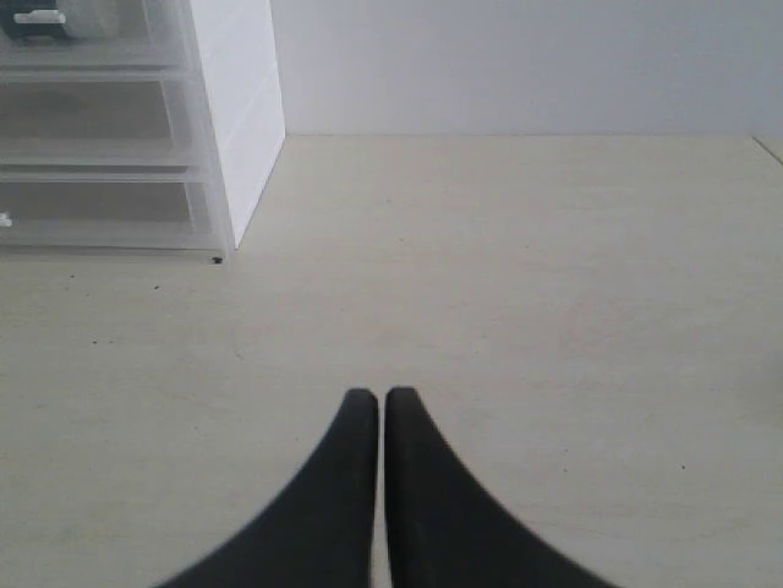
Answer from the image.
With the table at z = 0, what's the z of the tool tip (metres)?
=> The tips are 0.174 meters up.
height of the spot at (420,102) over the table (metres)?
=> It's 0.039 meters up.
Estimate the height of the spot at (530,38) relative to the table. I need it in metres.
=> It's 0.104 meters up.
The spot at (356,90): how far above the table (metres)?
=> Its height is 0.052 meters.
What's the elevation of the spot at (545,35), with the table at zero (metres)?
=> Its height is 0.107 meters.
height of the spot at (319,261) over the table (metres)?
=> Its height is 0.000 meters.
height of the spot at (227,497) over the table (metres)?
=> Its height is 0.000 meters.
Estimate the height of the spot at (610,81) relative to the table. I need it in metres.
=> It's 0.061 meters up.
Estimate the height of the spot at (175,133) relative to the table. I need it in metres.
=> It's 0.101 meters up.
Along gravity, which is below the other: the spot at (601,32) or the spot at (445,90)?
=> It's the spot at (445,90).
